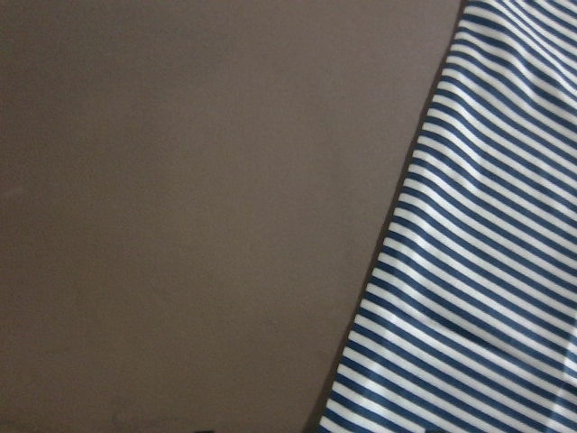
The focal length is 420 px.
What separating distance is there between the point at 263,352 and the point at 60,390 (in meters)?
0.073

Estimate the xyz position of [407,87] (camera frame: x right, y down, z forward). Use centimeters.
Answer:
(5.1, -5.6, 17.9)

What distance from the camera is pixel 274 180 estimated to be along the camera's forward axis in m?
0.165

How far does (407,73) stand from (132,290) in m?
0.142

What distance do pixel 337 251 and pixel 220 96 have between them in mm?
77

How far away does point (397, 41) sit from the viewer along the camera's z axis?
180mm

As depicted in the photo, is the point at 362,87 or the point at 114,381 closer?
the point at 114,381

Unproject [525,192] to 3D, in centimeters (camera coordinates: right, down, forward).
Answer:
(10.9, -1.2, 19.3)

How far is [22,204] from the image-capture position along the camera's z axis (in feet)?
0.508

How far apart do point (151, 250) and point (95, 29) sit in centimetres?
9.0

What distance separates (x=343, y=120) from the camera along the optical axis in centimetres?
17.2

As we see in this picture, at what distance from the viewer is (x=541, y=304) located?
0.186 meters

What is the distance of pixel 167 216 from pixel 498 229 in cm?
14.3

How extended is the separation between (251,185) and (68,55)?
8.7 cm

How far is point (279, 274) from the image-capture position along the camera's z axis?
0.162 metres

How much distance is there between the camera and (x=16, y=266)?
152 mm

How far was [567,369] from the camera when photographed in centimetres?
18.3

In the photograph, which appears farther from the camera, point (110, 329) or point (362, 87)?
point (362, 87)

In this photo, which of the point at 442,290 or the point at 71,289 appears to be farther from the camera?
the point at 442,290

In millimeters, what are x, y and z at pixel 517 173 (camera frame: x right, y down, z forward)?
(106, -21, 194)

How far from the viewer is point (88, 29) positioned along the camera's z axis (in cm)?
16.4
